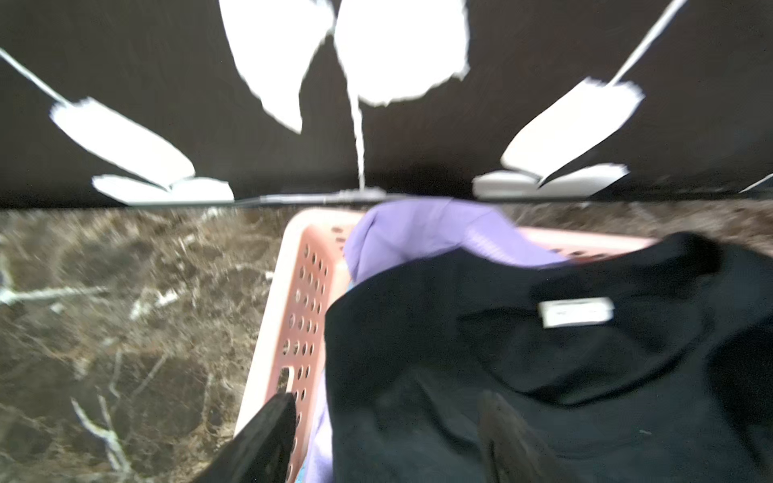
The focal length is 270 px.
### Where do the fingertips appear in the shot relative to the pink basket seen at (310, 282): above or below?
below

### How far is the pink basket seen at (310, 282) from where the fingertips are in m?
about 0.112 metres

